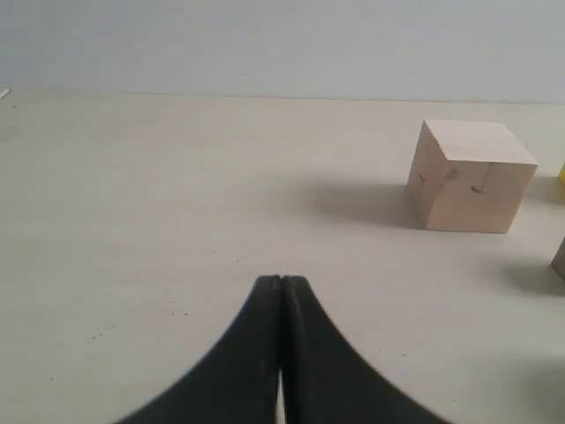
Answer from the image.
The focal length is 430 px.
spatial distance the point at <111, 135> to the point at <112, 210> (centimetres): 16
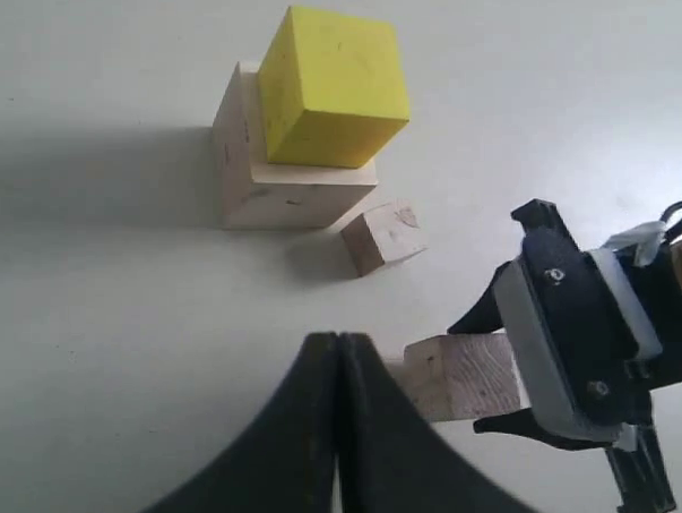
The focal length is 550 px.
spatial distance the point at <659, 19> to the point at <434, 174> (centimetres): 43
